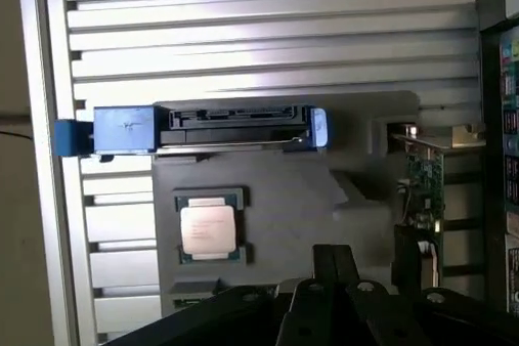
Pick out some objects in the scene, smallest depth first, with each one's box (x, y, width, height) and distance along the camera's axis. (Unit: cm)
blue and black bracket: [54, 105, 275, 53], 16.9 cm
green circuit board: [407, 146, 37, 75], 26.7 cm

